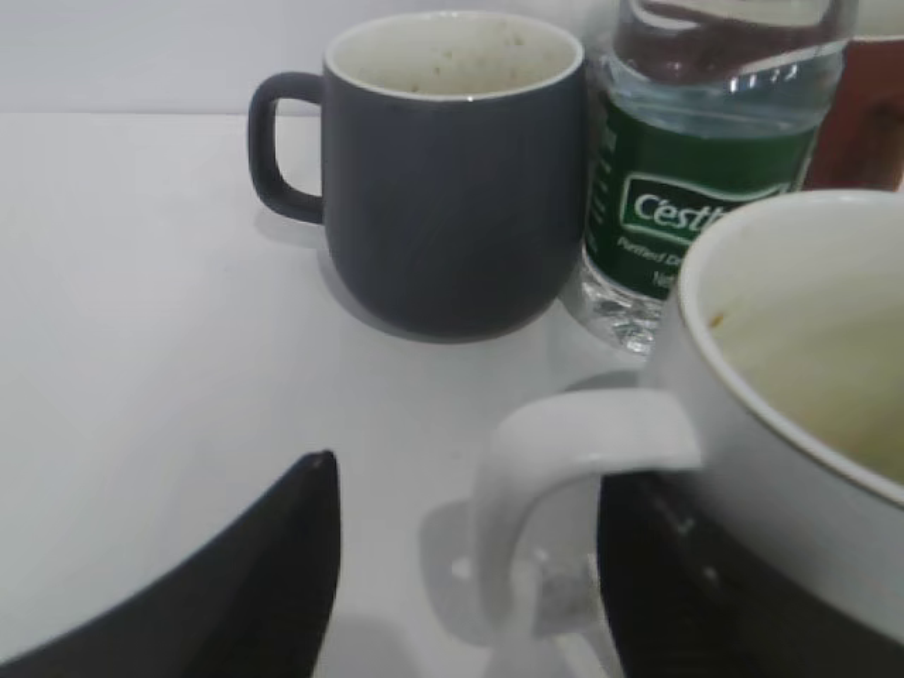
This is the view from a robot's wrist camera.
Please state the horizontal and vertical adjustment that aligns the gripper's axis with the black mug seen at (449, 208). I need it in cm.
You'd move 0.4 centimeters left and 3.4 centimeters up.
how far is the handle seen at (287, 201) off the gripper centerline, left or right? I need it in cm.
6.5 centimeters left, approximately.
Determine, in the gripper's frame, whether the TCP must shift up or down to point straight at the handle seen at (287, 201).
Go up.
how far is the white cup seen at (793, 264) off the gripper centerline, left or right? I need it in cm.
6.4 centimeters right, approximately.
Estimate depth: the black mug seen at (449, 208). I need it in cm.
Around 19.5 centimeters.
